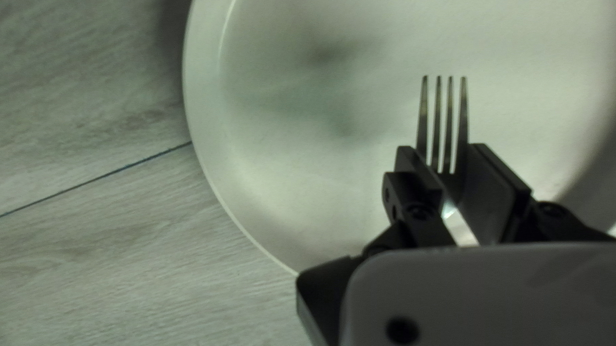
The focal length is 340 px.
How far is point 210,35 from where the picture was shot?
0.187 meters

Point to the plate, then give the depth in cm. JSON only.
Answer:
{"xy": [275, 186], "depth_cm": 21.8}

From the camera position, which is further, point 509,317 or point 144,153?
point 144,153

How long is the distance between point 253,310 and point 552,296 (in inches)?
8.22

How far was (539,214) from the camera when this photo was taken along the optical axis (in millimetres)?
116

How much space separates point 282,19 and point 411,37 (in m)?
0.072

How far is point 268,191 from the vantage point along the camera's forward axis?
0.218 metres

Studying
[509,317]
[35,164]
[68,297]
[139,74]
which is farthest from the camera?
[68,297]

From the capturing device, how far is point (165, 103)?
0.213 meters

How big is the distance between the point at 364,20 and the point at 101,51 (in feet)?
0.515

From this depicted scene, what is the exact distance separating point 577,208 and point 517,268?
160mm

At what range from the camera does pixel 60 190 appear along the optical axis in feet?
0.774

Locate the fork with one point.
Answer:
(449, 138)

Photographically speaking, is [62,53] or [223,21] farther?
[62,53]

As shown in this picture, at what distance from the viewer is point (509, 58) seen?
0.616ft

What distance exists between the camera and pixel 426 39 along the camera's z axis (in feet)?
0.620

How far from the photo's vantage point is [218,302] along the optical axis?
0.248m

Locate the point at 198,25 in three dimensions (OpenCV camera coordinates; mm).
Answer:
(-55, -75, 179)

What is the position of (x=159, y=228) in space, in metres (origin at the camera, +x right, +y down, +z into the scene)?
(-0.098, 0.039, 0.236)
